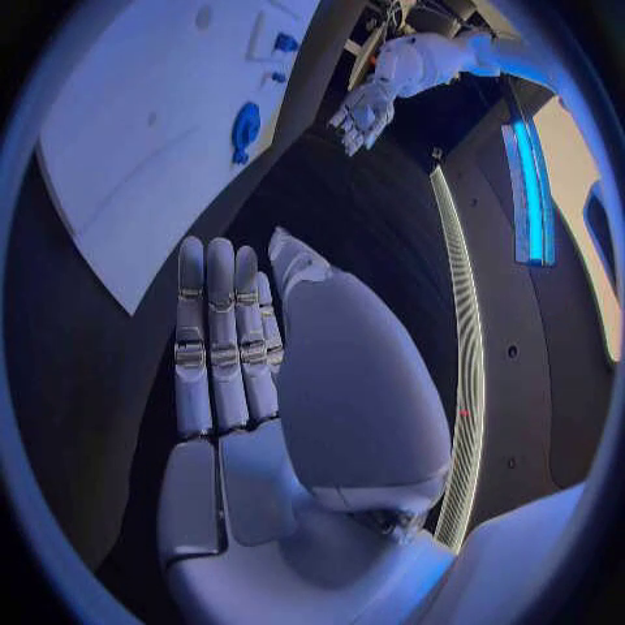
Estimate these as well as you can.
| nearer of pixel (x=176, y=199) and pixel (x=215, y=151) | pixel (x=176, y=199) |
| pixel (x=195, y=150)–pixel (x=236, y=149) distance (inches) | 4 |
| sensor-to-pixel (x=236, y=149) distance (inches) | 8 |
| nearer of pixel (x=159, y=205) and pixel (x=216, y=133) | pixel (x=159, y=205) |
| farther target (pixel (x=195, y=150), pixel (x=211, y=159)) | pixel (x=211, y=159) |
